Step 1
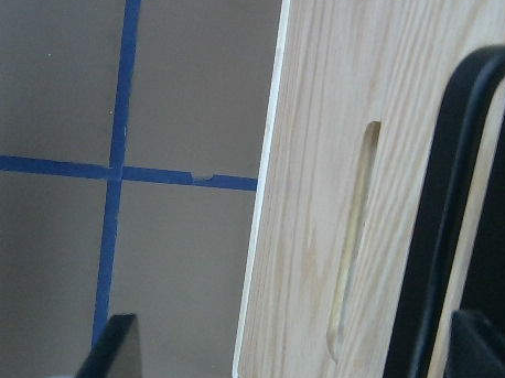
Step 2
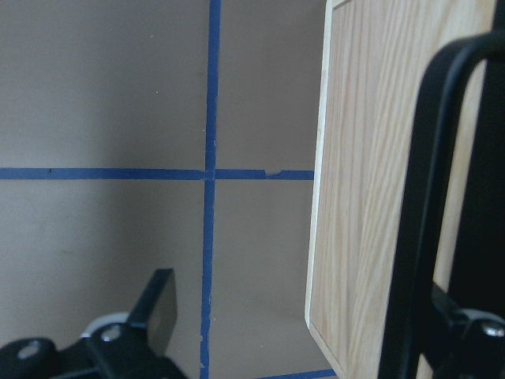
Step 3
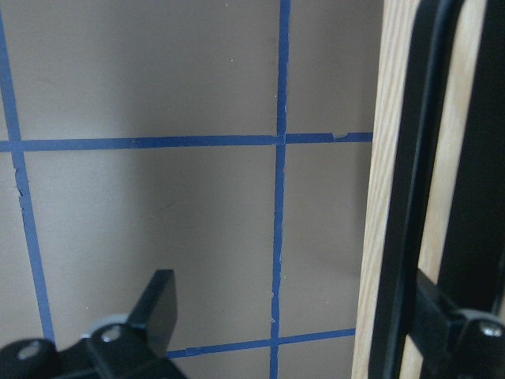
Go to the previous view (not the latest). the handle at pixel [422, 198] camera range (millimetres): 106
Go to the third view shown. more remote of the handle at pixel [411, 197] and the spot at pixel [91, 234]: spot at pixel [91, 234]
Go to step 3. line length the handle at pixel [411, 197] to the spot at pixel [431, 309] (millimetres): 36
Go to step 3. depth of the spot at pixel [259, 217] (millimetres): 383
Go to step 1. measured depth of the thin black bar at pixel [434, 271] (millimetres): 143
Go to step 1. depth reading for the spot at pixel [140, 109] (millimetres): 357
